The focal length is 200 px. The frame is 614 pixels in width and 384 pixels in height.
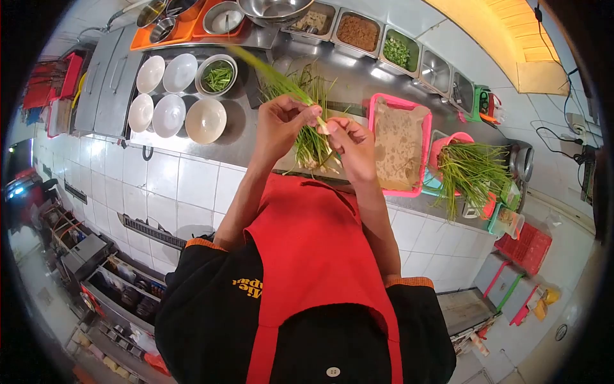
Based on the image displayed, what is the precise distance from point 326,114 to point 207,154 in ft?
1.42

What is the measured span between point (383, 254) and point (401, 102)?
1.679 feet

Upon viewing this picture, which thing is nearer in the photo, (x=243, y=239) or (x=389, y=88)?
(x=243, y=239)

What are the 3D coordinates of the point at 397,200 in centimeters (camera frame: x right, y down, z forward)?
(36.2, 1.9, 74.3)

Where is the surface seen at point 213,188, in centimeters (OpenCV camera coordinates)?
(-80.7, -6.7, 154.7)

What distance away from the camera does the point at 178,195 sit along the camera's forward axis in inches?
60.43

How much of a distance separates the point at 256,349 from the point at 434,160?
756 mm

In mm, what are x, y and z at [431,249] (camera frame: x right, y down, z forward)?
(1475, 639, 1952)

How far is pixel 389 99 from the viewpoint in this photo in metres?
0.57

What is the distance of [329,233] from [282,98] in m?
0.24

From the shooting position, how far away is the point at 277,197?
40.3cm

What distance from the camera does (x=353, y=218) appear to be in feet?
1.35

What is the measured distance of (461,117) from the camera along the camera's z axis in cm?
64.1

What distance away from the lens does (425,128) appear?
61.4 cm

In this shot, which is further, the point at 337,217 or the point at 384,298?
the point at 337,217

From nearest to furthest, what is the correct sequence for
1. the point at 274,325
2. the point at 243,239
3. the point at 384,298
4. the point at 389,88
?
1. the point at 274,325
2. the point at 384,298
3. the point at 243,239
4. the point at 389,88

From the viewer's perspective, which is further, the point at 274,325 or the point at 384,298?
the point at 384,298

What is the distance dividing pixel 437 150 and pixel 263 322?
749mm

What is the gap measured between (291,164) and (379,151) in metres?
0.32

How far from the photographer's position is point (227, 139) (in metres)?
0.63

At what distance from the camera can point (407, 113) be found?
631mm

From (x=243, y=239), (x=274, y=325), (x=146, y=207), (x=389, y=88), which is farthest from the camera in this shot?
(x=146, y=207)

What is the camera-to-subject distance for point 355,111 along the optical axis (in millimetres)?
623
